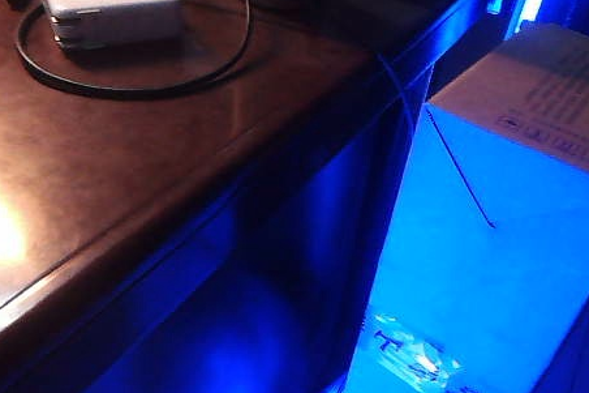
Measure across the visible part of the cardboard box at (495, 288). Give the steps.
Actual span ~ 11.4 cm
Opposite edges: (384, 246), (573, 318)
Apparent span = sqrt((573 - 384)**2 + (318 - 246)**2) = 202 px
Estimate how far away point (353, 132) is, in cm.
41.5
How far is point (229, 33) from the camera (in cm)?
42.2
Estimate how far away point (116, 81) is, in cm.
35.4
